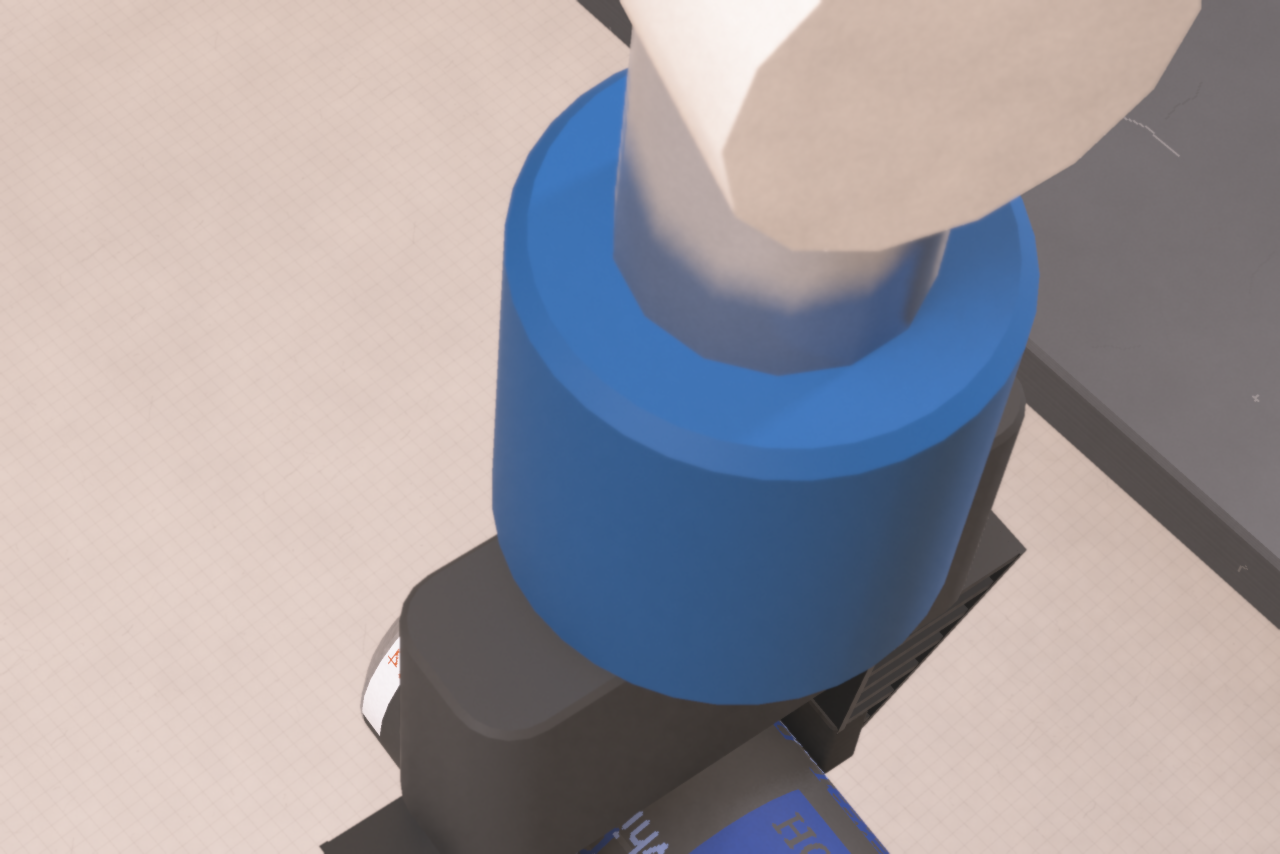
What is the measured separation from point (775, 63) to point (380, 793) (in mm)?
1470

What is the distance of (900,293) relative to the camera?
1.172 ft

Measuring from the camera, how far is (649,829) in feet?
1.682

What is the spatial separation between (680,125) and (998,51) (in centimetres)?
4.7

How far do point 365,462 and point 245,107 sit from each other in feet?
1.037

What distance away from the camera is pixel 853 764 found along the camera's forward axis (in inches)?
68.72

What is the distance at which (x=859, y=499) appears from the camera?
1.199ft

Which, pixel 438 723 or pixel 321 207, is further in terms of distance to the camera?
pixel 321 207

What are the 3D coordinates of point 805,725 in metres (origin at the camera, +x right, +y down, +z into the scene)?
(0.033, 0.059, 0.545)

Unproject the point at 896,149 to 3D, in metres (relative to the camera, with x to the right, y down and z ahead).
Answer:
(0.028, -0.031, 0.306)

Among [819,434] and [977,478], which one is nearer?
[819,434]

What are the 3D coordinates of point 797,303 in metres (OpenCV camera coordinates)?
(0.020, -0.016, 0.349)

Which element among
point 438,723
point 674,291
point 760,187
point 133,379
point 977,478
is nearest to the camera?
point 760,187

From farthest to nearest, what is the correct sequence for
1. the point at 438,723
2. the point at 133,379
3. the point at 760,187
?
1. the point at 133,379
2. the point at 438,723
3. the point at 760,187

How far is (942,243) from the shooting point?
1.190ft

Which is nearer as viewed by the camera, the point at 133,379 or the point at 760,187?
the point at 760,187

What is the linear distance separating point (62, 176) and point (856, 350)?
1.668 m

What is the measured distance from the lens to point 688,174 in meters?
0.336

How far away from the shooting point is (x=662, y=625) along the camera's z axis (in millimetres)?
396

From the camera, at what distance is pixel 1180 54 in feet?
3.088

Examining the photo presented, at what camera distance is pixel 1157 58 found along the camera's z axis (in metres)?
0.313

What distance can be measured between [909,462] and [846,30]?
0.092m

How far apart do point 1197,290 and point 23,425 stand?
1.130 metres
